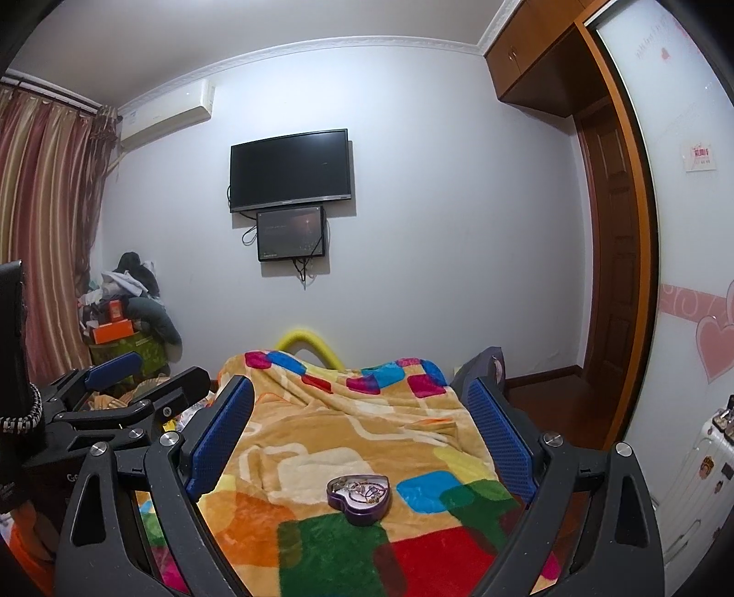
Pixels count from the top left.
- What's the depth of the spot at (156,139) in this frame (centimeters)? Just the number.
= 147
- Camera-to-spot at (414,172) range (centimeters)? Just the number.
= 154
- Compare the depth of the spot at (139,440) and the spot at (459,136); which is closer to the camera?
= spot at (139,440)
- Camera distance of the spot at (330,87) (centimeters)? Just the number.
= 144
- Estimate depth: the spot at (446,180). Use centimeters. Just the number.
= 154
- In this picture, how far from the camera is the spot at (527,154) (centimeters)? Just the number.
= 149
